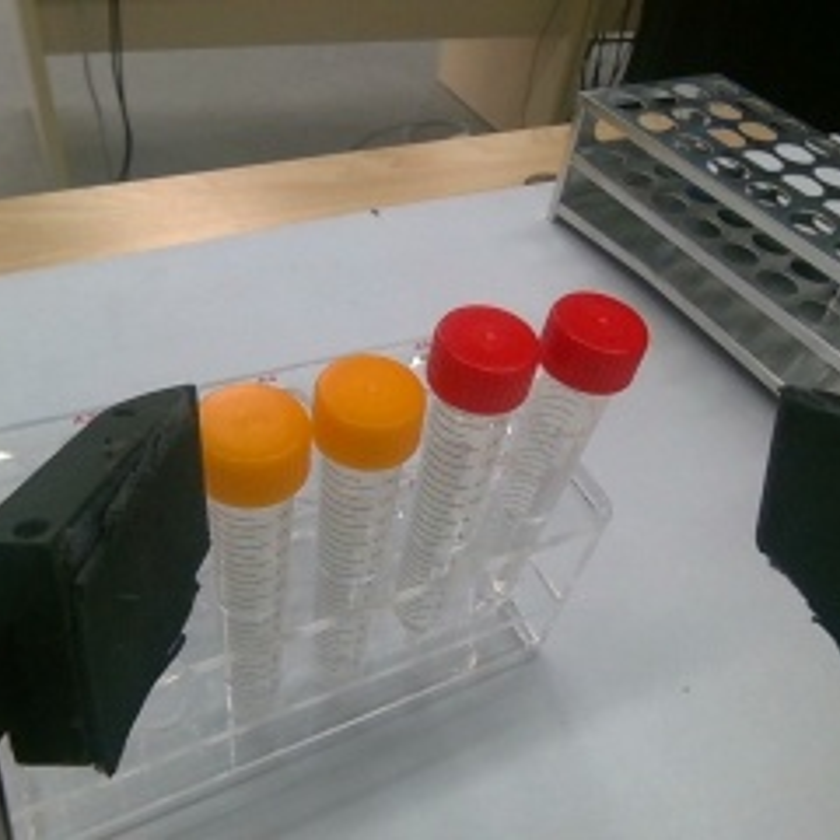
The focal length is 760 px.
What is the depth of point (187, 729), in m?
0.20
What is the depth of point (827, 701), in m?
0.24
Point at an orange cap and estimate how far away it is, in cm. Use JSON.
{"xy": [253, 418], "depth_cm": 13.0}
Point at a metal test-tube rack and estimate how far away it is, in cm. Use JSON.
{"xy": [719, 194], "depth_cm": 32.9}
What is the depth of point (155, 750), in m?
0.20
